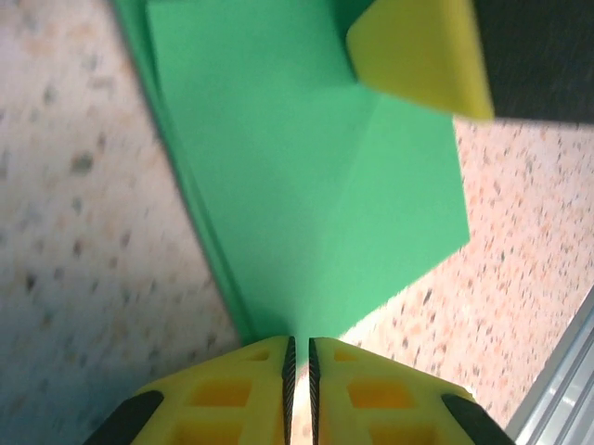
Query: What's the depth to the spot at pixel x=203, y=261 (millimetres)? Answer in a sentence.
Result: The estimated depth of the spot at pixel x=203, y=261 from the camera is 81 mm.
Query: What's the depth to the spot at pixel x=227, y=159 (millimetres)? Answer in a sentence.
Result: The estimated depth of the spot at pixel x=227, y=159 from the camera is 82 mm.
Query: What's the depth to the spot at pixel x=18, y=292 (millimetres)? Answer in a sentence.
Result: The estimated depth of the spot at pixel x=18, y=292 from the camera is 63 mm.
Query: What's the depth to the spot at pixel x=363, y=346 (millimetres)? Answer in a sentence.
Result: The estimated depth of the spot at pixel x=363, y=346 from the camera is 112 mm.
Query: What's the depth to the spot at pixel x=250, y=367 (millimetres)? Answer in a sentence.
Result: The estimated depth of the spot at pixel x=250, y=367 from the camera is 71 mm.
Query: What's the depth to the spot at pixel x=320, y=369 (millimetres)? Answer in a sentence.
Result: The estimated depth of the spot at pixel x=320, y=369 from the camera is 71 mm.
